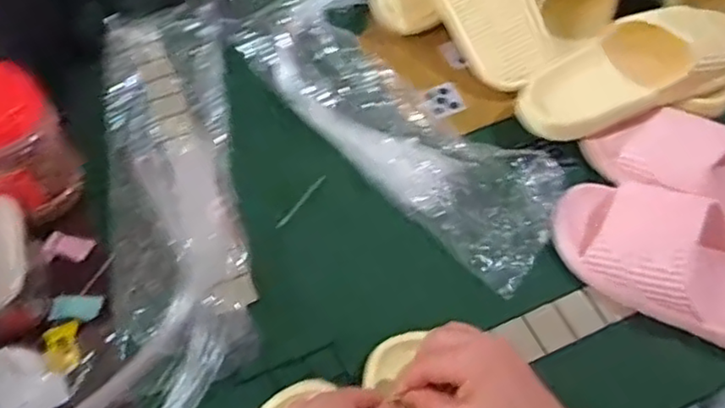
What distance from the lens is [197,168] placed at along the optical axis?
0.677m

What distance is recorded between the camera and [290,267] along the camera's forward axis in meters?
0.606

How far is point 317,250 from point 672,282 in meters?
0.308

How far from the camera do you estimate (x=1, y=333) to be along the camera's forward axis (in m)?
0.570

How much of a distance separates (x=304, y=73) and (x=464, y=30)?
179mm

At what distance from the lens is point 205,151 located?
0.684 metres

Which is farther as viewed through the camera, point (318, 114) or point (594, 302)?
point (318, 114)

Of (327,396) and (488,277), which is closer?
(327,396)

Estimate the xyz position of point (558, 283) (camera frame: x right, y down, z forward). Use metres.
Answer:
(0.175, 0.070, 0.579)

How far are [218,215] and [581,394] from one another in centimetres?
46.1

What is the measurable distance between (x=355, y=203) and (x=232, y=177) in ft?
0.413

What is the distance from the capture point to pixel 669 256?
0.538 m

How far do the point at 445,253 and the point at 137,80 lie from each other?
37.4 cm

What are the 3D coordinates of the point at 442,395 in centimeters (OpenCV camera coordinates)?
(5.6, 13.2, 45.6)

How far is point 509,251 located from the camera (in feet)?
1.953

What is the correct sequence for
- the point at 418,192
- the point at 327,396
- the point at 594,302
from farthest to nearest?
the point at 418,192
the point at 594,302
the point at 327,396

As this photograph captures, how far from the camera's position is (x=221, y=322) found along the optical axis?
56.1 cm

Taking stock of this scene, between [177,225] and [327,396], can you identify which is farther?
[177,225]

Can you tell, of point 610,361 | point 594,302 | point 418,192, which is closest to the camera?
point 594,302

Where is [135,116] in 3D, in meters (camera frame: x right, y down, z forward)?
(-0.233, -0.091, 0.694)

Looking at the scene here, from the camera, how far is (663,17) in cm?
62.8

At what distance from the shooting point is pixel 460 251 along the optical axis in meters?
0.600

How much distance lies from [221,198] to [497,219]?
0.264 m
